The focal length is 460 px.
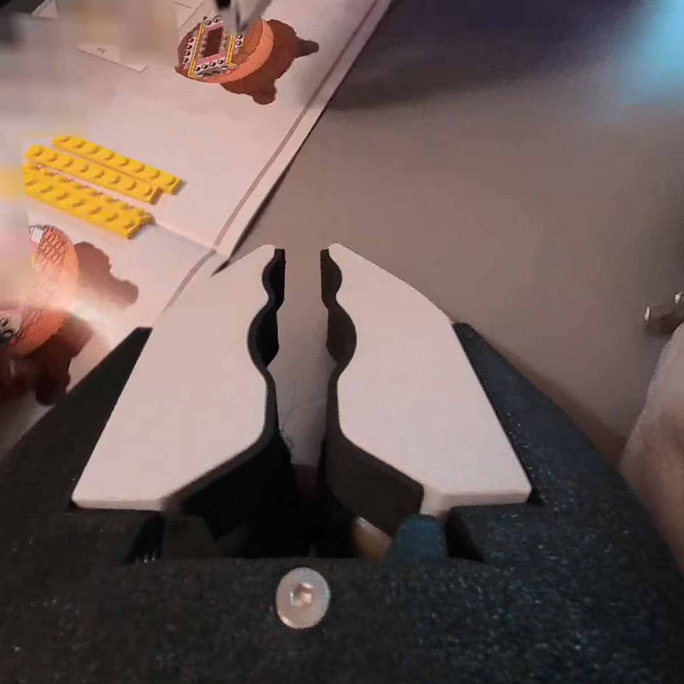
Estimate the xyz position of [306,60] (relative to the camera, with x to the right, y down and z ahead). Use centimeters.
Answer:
(-1.9, -14.7, 21.7)

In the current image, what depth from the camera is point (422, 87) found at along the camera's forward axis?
21.6 centimetres

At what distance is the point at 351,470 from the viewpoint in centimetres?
7.5

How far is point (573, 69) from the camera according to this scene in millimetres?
226

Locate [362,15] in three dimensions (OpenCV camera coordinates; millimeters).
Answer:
(11, -181, 231)

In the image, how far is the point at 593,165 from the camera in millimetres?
207

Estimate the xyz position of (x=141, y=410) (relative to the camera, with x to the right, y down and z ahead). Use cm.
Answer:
(-3.4, 1.1, 7.7)

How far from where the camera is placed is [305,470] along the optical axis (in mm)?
158

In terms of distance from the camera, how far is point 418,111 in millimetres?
211

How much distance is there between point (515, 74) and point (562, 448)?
0.218 metres

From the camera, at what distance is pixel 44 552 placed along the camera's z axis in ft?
0.193

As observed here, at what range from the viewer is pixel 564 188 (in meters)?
0.201

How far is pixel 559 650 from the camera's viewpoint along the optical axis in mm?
52
